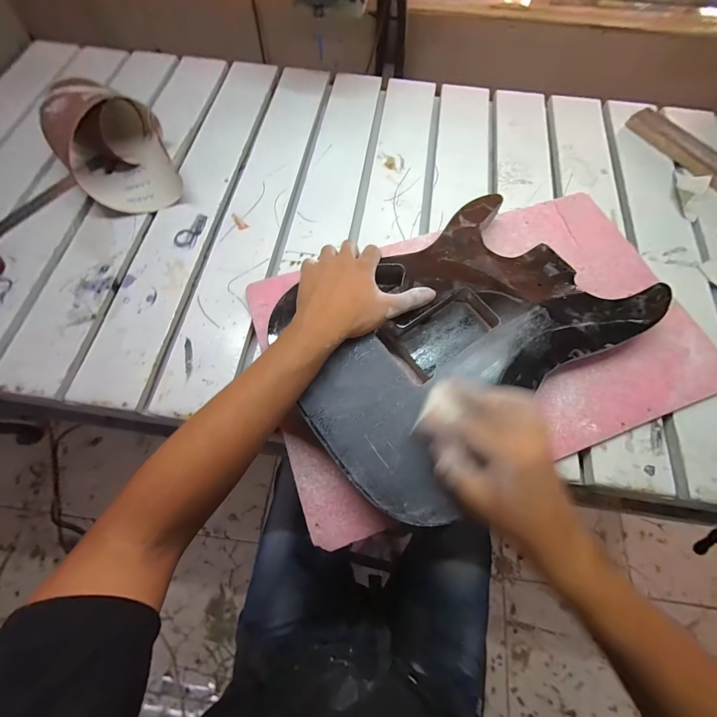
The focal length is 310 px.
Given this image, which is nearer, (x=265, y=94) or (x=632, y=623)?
(x=632, y=623)

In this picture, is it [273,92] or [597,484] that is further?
[273,92]

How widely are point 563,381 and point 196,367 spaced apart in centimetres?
45.0

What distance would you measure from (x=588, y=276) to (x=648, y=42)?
0.65 metres

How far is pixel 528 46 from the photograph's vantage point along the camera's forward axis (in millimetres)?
677

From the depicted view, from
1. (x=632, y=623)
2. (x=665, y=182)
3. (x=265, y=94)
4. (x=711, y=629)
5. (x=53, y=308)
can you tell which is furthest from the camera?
(x=711, y=629)

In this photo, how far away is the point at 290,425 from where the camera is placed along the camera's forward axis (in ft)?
1.16

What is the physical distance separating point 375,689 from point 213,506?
0.32 metres

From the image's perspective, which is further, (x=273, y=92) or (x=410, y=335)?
(x=273, y=92)

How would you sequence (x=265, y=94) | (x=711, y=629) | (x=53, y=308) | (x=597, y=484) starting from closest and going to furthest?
(x=597, y=484)
(x=53, y=308)
(x=265, y=94)
(x=711, y=629)

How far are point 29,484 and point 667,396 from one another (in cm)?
173.4

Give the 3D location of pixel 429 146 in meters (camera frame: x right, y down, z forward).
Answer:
(0.124, -0.368, 0.536)

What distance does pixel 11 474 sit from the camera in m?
1.07

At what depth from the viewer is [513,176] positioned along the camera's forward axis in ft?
1.67

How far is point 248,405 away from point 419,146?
0.53 metres

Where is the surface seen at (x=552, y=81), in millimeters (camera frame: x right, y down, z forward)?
(456, -649, 723)

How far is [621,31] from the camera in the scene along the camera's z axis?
64.1 cm

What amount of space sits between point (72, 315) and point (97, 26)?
832mm

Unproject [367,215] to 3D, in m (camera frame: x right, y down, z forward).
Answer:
(0.014, -0.222, 0.477)

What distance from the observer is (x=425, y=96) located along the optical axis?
582 millimetres

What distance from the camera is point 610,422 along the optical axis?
358mm

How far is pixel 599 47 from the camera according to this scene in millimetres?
666

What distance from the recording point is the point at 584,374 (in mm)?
376
